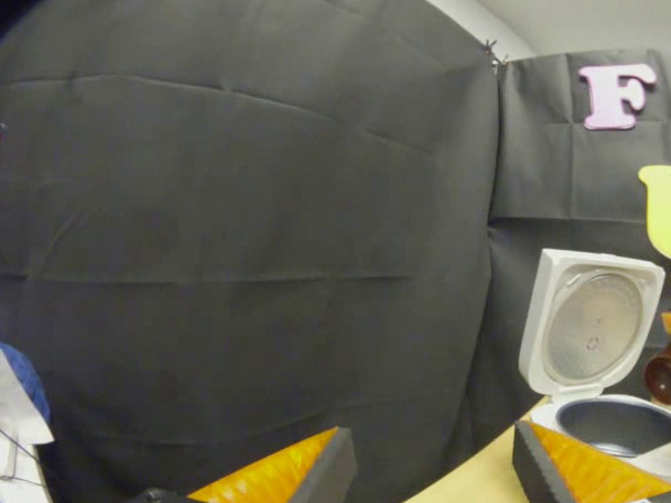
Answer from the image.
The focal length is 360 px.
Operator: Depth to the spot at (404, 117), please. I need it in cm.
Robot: 97.0
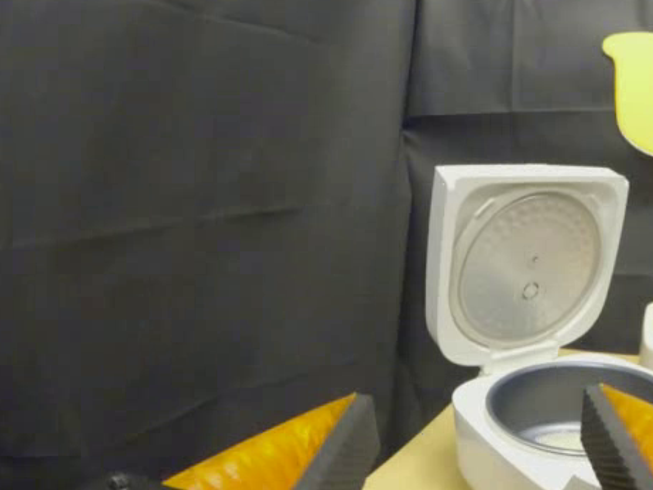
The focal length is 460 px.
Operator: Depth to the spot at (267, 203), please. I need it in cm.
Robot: 92.5
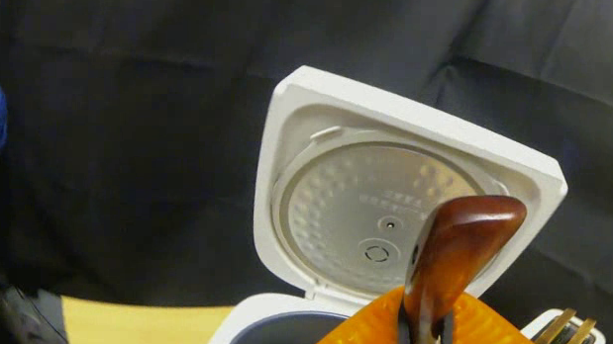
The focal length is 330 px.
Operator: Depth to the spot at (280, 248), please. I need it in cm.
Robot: 30.4
